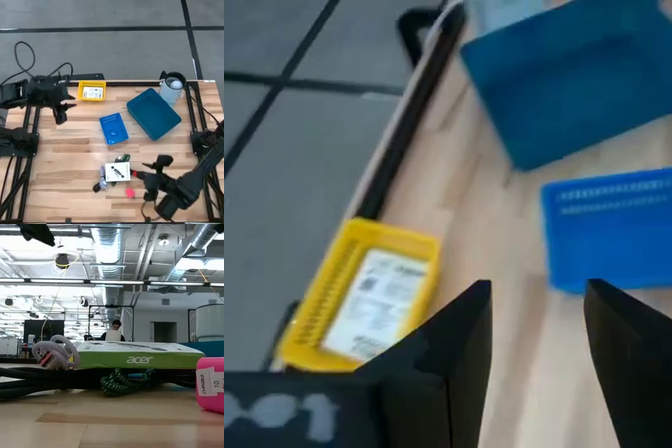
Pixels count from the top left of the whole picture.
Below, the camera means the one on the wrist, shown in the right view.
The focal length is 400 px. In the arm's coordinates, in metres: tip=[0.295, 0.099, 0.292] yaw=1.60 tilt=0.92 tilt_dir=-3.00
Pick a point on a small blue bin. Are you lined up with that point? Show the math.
Small blue bin: at (634, 230)
Spot straight below the gripper: (567, 424)
Gap right in the image ≈ 0.086 m
Gap up in the image ≈ 0.187 m
Image right, in the arm's axes = (cos(yaw), sin(yaw)) = (cos(1.60), sin(1.60)) = (-0.029, 1.000)
Image up, in the arm's axes = (-sin(yaw), cos(yaw)) = (-1.000, -0.029)
Move = gap right * image right + gap up * image up = 0.086 * (-0.029, 1.000) + 0.187 * (-1.000, -0.029) = (-0.189, 0.081) m
Target = tip + move = (0.295, 0.099) + (-0.189, 0.081) = (0.106, 0.180) m
Length of the move = sqrt((-0.189)^2 + 0.081^2) = 0.206 m
Lined up (within 0.02 m)? 0.206 >= 0.02, so no
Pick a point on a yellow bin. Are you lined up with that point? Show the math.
Yellow bin: at (360, 292)
Spot straight below the gripper: (567, 424)
Gap right in the image ≈ -0.199 m
Gap up in the image ≈ 0.122 m
Image right, in the arm's axes = (cos(yaw), sin(yaw)) = (cos(1.60), sin(1.60)) = (-0.029, 1.000)
Image up, in the arm's axes = (-sin(yaw), cos(yaw)) = (-1.000, -0.029)
Move = gap right * image right + gap up * image up = -0.199 * (-0.029, 1.000) + 0.122 * (-1.000, -0.029) = (-0.116, -0.203) m
Target = tip + move = (0.295, 0.099) + (-0.116, -0.203) = (0.179, -0.104) m
Length of the move = sqrt((-0.116)^2 + (-0.203)^2) = 0.234 m
Lined up (within 0.02 m)? 0.234 >= 0.02, so no
